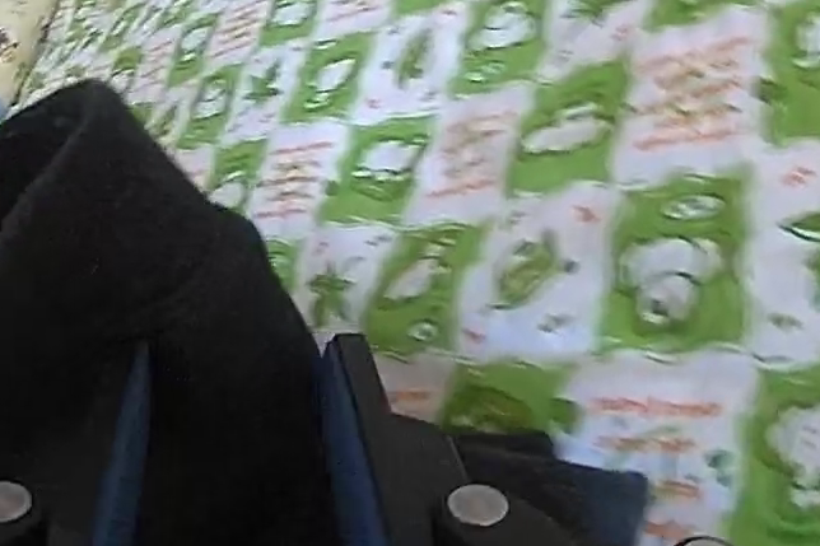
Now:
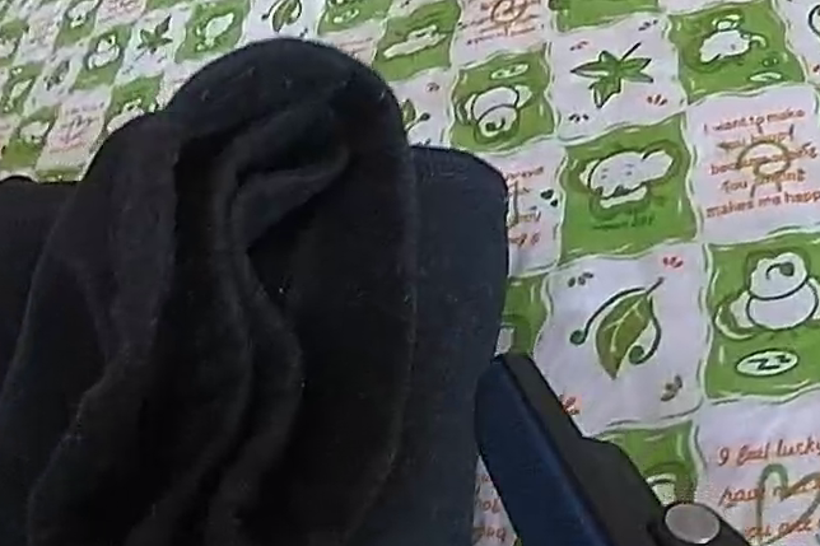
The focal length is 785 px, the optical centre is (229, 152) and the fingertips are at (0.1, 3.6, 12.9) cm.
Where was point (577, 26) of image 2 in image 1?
[795, 135]
